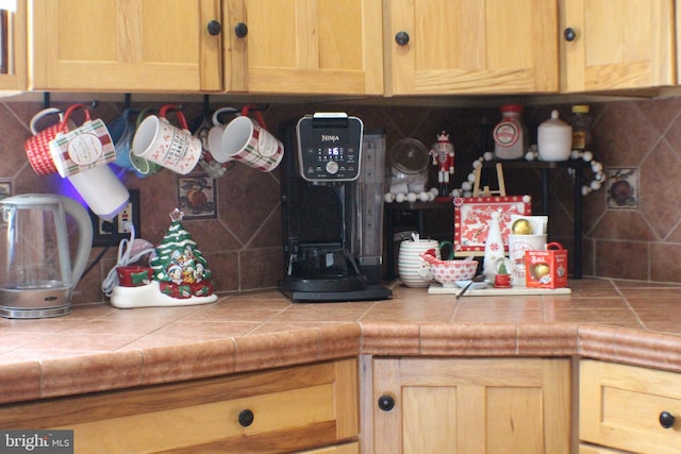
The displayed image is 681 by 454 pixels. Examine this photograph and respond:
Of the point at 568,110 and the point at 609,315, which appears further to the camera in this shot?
the point at 568,110

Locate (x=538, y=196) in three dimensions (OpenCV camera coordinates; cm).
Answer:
(56, -9, 273)

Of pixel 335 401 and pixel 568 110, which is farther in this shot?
pixel 568 110

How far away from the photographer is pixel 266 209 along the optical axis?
2.54 meters

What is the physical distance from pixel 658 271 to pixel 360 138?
2.91ft

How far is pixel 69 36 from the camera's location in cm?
196

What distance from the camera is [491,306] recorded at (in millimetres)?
2145

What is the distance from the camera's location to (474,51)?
7.52 feet

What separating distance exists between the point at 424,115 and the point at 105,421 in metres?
1.39

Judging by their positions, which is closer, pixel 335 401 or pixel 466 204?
pixel 335 401

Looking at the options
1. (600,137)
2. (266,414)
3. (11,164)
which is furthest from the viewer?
(600,137)

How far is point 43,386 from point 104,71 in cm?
70

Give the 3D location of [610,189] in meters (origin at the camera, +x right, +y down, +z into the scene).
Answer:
(0.72, -0.10, 2.59)

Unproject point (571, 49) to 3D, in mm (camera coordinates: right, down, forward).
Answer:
(550, -422, 2295)

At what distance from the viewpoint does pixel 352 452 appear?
1947 mm

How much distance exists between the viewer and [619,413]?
73.1 inches

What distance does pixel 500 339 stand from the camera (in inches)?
75.4

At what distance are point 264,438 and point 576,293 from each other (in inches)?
34.9

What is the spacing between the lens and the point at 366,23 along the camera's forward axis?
2258 mm

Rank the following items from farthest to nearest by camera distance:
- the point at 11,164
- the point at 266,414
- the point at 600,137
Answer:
the point at 600,137, the point at 11,164, the point at 266,414

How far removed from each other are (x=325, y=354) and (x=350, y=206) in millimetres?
577

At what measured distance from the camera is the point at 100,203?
2.23m

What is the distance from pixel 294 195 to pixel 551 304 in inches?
26.3
